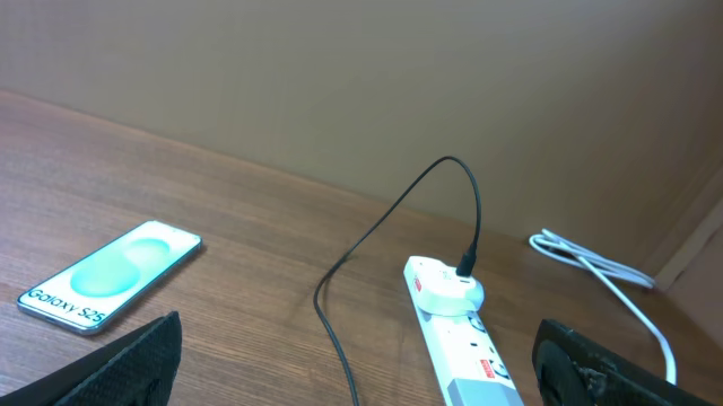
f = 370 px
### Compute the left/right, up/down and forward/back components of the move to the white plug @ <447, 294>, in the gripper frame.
The gripper should go 0.087 metres right, 0.162 metres down and 0.219 metres forward.

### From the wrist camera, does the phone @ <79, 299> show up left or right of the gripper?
My answer: left.

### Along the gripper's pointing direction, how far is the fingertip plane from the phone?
About 0.158 metres along the axis.

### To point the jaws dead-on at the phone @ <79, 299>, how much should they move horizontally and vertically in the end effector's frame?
In gripper coordinates, pointing the fingers straight at the phone @ <79, 299> calls for a shift of 0.223 metres left and 0.120 metres down.

